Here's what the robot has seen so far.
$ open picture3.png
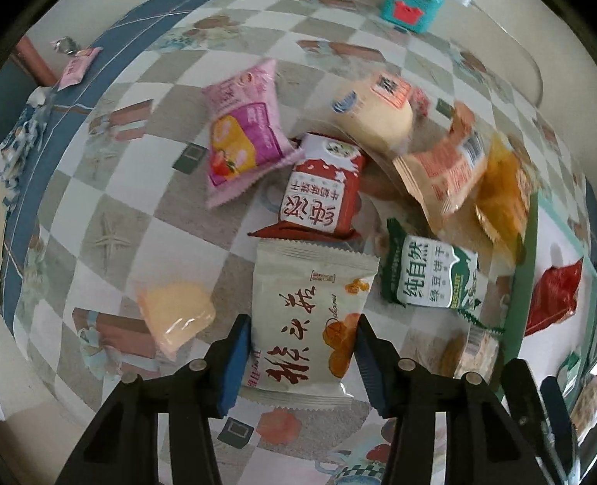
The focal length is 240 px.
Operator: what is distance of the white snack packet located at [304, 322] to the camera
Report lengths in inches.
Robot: 4.1 inches
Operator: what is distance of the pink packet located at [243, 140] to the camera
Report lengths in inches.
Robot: 4.8 inches
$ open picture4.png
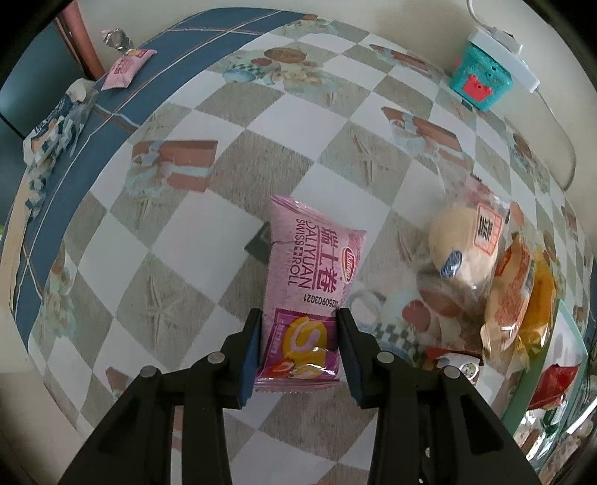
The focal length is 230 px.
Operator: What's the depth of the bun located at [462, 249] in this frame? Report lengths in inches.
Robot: 4.5 inches
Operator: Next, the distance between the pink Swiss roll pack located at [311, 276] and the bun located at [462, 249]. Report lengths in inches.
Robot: 3.8 inches
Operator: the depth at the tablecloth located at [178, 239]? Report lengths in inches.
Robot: 5.6 inches
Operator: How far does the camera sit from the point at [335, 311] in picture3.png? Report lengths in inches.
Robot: 4.1 inches
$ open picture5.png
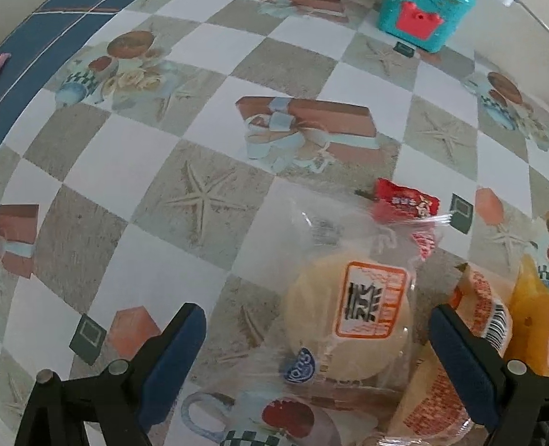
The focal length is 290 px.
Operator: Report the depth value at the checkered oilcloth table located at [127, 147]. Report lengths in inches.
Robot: 6.6 inches
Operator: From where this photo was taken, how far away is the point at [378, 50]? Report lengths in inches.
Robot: 8.6 inches
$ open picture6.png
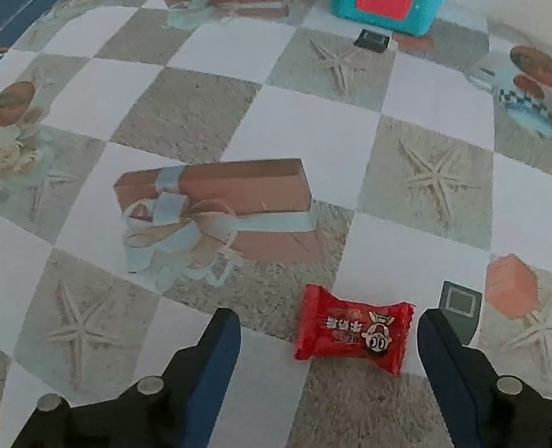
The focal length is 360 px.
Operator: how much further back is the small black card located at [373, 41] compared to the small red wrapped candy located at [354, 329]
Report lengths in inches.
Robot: 3.3 inches
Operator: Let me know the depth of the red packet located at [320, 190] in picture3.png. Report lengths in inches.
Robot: 5.1 inches
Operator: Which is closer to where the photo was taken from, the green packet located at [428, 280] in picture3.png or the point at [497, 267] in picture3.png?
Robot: the green packet located at [428, 280] in picture3.png
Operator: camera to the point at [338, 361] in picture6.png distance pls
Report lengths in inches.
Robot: 5.1 inches
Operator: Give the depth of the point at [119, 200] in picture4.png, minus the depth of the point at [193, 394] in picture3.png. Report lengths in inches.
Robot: 3.5 inches
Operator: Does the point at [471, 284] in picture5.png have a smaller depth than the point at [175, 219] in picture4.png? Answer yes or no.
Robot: yes
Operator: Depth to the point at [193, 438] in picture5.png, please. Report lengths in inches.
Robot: 4.6 inches
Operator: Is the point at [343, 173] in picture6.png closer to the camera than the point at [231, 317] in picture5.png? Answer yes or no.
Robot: no
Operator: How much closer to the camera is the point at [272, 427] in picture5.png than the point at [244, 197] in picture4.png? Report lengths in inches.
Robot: 1.2 inches
